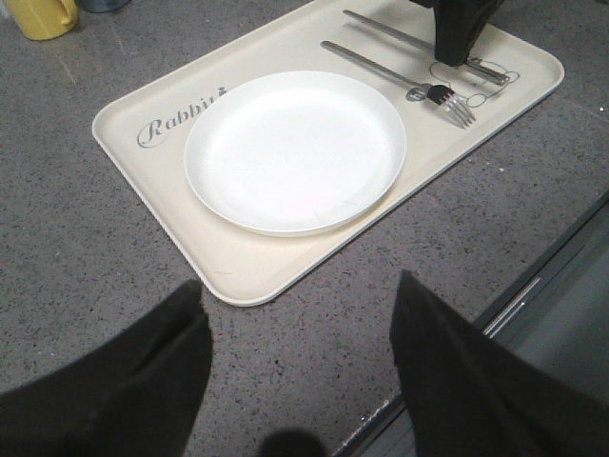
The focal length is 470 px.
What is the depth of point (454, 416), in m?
0.09
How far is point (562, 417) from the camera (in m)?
0.07
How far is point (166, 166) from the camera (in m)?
0.41
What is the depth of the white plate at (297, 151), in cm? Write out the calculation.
Physical size ≈ 18.0 cm
Opposite edges: (186, 153), (404, 153)
Size in the image = 404 − 186 = 218 px
Distance = focal length × physical size / size in the image = 470 × 18.0 / 218 = 38.8 cm
